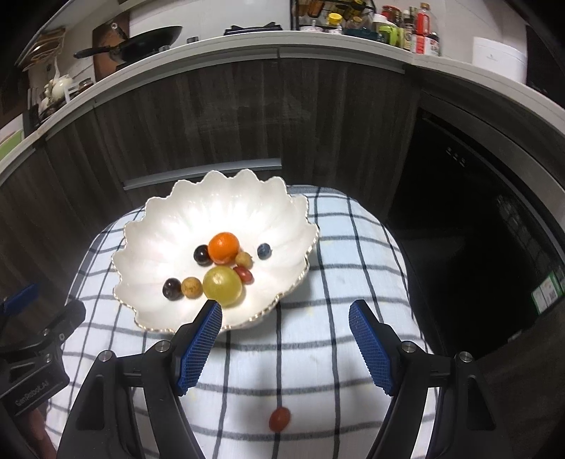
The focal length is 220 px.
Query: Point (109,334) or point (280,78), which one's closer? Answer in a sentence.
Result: From the camera's viewpoint, the closer of point (280,78) and point (109,334) is point (109,334).
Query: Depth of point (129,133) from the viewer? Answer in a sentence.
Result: The picture puts point (129,133) at a depth of 477 millimeters.
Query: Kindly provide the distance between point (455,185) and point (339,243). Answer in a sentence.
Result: Measured in 3D, the distance from point (455,185) to point (339,243) is 356 millimeters.
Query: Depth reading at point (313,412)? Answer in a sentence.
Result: Measured from the camera, point (313,412) is 169 millimeters away.
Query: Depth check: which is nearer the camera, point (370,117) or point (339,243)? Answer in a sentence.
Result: Of the two, point (370,117) and point (339,243), the one nearest the camera is point (339,243).
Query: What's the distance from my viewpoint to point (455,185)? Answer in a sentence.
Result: In camera coordinates, point (455,185) has a depth of 388 millimeters.
